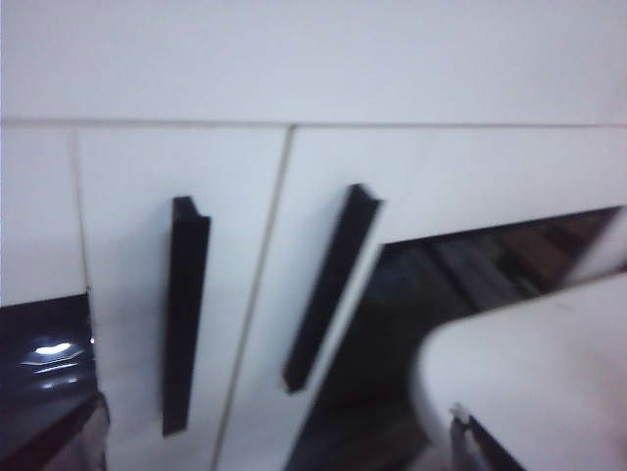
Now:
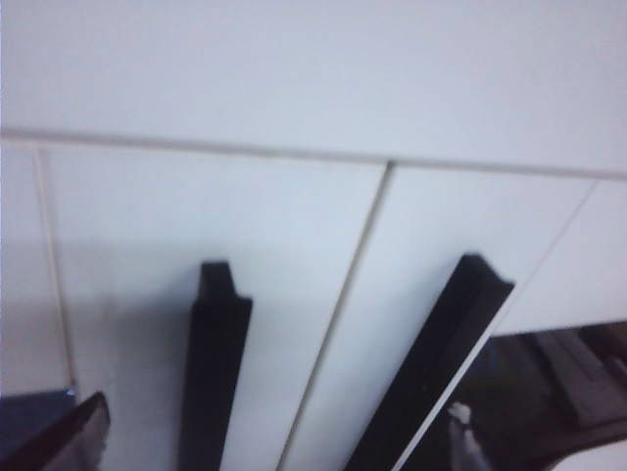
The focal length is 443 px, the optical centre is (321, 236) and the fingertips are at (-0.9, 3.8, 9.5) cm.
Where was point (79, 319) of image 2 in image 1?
[93, 242]
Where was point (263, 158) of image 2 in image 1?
[207, 127]
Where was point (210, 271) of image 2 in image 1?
[179, 202]
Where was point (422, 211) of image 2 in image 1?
[318, 156]
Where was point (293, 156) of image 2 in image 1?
[227, 125]
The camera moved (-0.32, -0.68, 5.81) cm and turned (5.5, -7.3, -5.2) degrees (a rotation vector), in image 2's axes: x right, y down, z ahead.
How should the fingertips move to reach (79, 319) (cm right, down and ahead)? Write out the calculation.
Match in image 1: (93, 242)
Lens distortion: small
Without the rotation = (93, 242) rotated by (-5.5, 7.3, 5.2) degrees = (158, 266)
Disparity in x = 158 - 79 = 79 px
Pixels from centre = 158 - 321 = -163 px
Depth = (focal length · move right - pixels from centre · move ahead) / disparity = (443 · (-0.32) - (-163) · 5.81) / 79 = (-141.76 - (-947.03)) / 79 = 805.27 / 79 = 10.2 cm
Right of the camera = (x - centre x) · depth / focal length = (79 - 321) · 10.2 / 443 = -5.6 cm
Down from the camera = (y - centre y) · depth / focal length = (319 - 236) · 10.2 / 443 = 1.9 cm
Offset = (right, down, depth) - fingertips = (-5.6, 1.9, 10.2) - (-0.9, 3.8, 9.5) = (-4.7, -1.9, 0.7) cm
Between the fingers? no
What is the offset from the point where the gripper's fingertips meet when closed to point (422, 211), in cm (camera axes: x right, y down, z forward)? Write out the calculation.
Match in image 1: (318, 156)
Lens distortion: small
Without the rotation = (318, 156) rotated by (-5.5, 7.3, 5.2) degrees = (380, 201)
Disparity in x = 380 - 422 = -42 px
Pixels from centre = 380 - 321 = 59 px
Depth = (focal length · move right - pixels from centre · move ahead) / disparity = (443 · (-0.32) - 59 · 5.81) / (-42) = (-141.76 - 342.79) / (-42) = -484.55 / (-42) = 11.5 cm
Right of the camera = (x - centre x) · depth / focal length = (422 - 321) · 11.5 / 443 = 2.6 cm
Down from the camera = (y - centre y) · depth / focal length = (211 - 236) · 11.5 / 443 = -0.6 cm
Offset = (right, down, depth) - fingertips = (2.6, -0.6, 11.5) - (-0.9, 3.8, 9.5) = (3.5, -4.4, 2.0) cm
Between the fingers? no
